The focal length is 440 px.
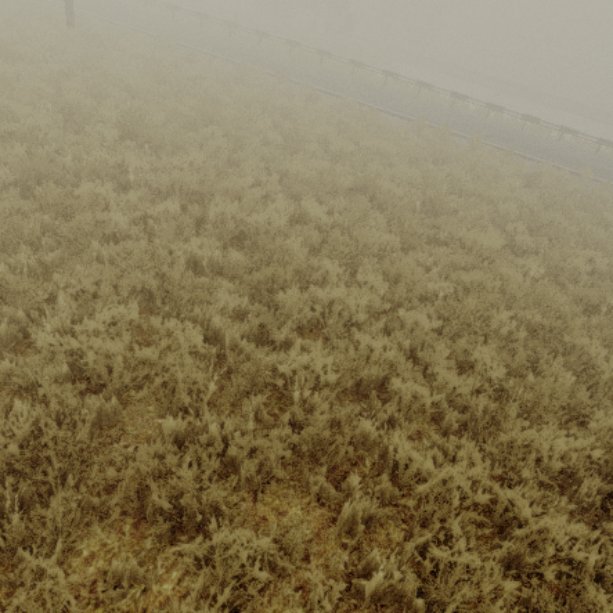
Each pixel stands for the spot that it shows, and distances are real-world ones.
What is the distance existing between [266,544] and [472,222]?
809cm

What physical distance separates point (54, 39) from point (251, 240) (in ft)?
43.9

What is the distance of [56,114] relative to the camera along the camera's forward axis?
9260mm

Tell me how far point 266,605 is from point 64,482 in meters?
1.79

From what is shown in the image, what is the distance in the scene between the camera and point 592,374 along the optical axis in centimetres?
576

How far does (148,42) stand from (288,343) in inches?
714

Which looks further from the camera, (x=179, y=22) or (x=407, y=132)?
(x=179, y=22)

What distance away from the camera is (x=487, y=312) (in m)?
5.70

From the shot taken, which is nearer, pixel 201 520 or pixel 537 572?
pixel 201 520

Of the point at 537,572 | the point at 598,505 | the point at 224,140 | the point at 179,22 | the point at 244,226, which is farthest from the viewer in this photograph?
the point at 179,22

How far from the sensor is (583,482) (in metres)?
4.25

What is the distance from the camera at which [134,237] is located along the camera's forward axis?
6.35 meters

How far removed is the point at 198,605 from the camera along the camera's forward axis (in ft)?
9.10

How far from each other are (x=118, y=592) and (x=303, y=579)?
1.26m

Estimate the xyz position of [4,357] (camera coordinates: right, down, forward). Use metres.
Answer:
(-2.80, 0.49, 4.30)

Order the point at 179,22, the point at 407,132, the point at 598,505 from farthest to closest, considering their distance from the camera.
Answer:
the point at 179,22
the point at 407,132
the point at 598,505

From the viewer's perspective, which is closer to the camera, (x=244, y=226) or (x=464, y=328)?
(x=464, y=328)

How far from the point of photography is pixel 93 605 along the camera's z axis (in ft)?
9.48

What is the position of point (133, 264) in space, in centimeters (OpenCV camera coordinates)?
(-206, -49, 549)

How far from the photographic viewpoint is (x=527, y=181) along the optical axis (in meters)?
13.6

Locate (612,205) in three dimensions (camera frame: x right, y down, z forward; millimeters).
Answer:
(9901, -3252, 13828)

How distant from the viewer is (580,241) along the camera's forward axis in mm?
9994

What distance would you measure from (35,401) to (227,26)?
31.6 meters
